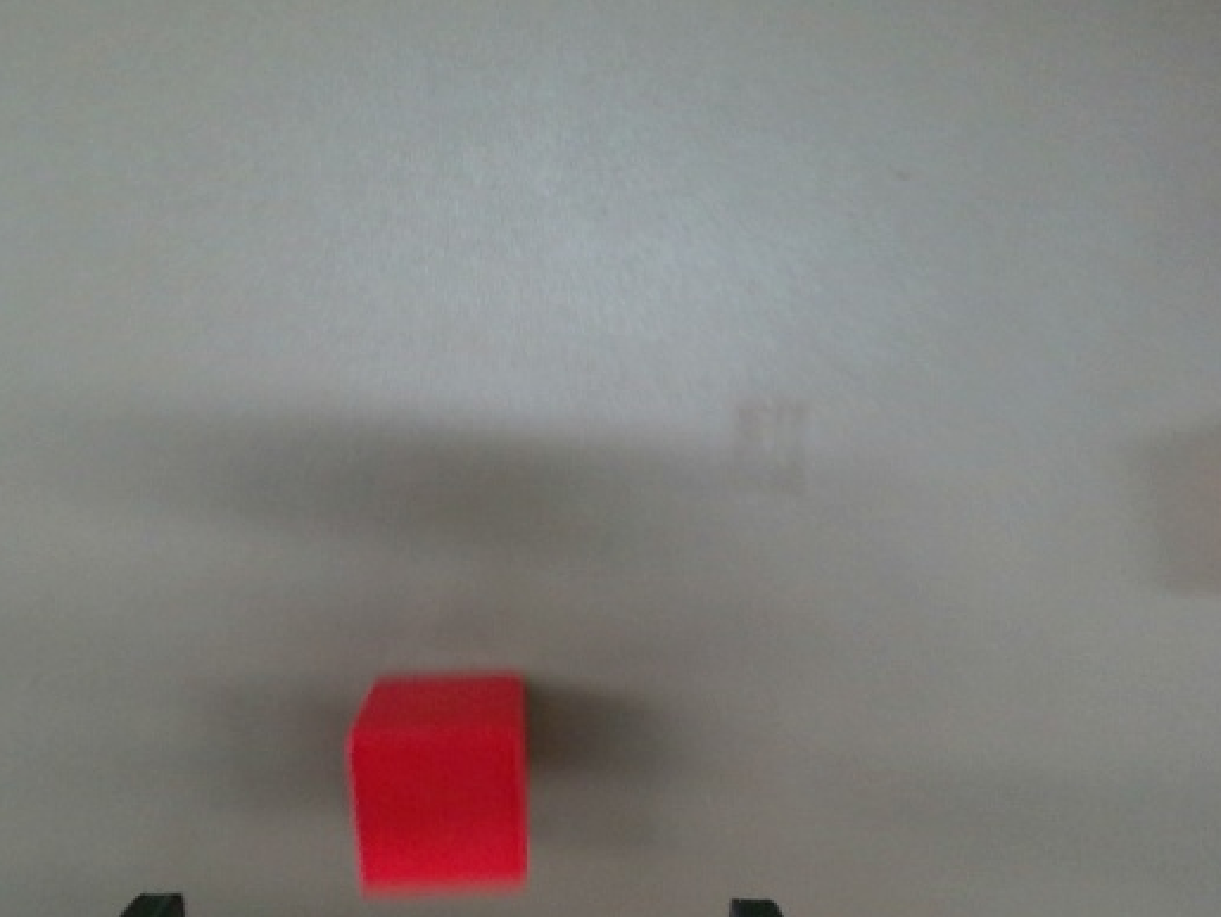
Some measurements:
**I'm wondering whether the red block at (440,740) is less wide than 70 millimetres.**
Yes

